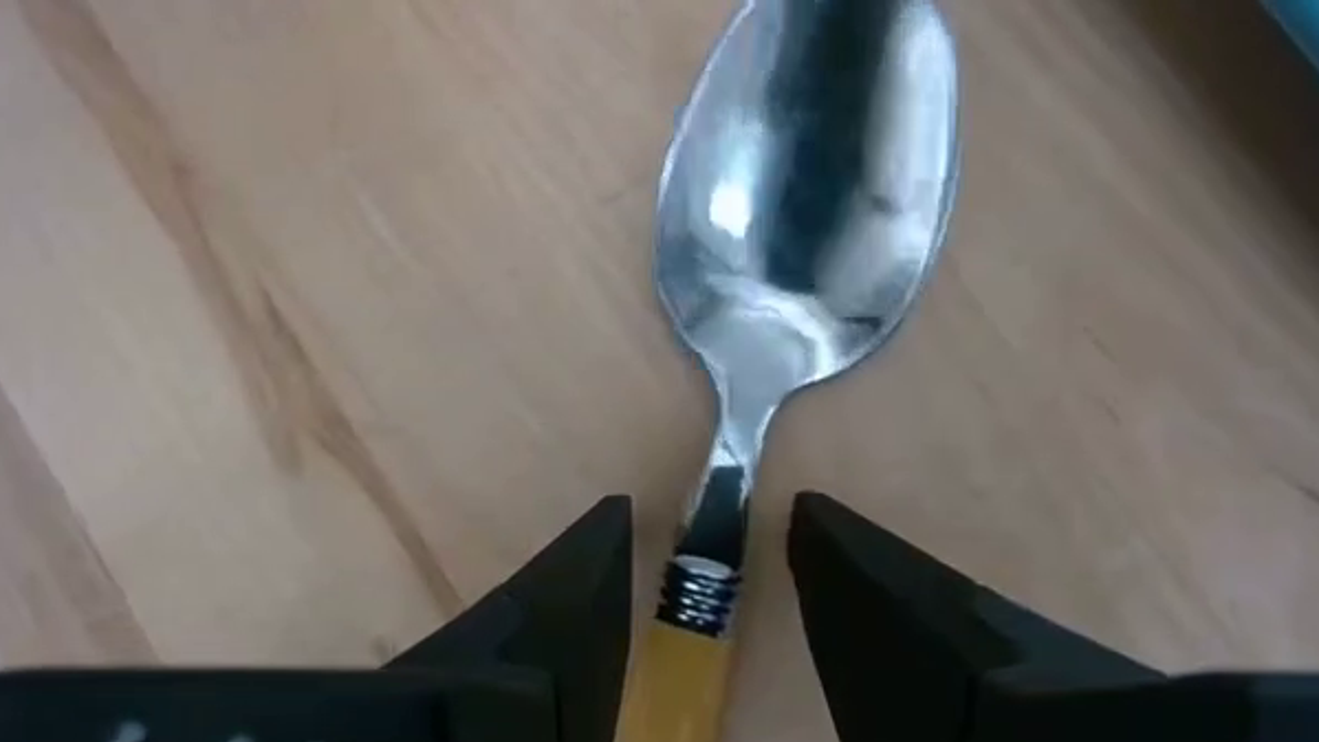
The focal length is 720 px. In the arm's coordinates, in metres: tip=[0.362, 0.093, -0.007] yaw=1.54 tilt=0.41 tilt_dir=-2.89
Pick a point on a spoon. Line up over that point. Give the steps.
Spoon: at (807, 186)
Going straight down, the gripper lands at: (710, 521)
Error right in the picture ≈ 0.015 m
Error up in the picture ≈ 0.048 m
Picture right, in the arm's axes = (cos(yaw), sin(yaw)) = (cos(1.54), sin(1.54)) = (0.031, 1.000)
Picture up, in the arm's axes = (-sin(yaw), cos(yaw)) = (-1.000, 0.031)
Move = error right · picture right + error up · picture up = 0.015 · (0.031, 1.000) + 0.048 · (-1.000, 0.031) = (-0.048, 0.016) m
Goal = tip + move = (0.362, 0.093) + (-0.048, 0.016) = (0.314, 0.109) m
Length of the move = √((-0.048)² + 0.016²) = 0.051 m
Lined up already (within 0.02 m)? 0.051 ≥ 0.02, so no
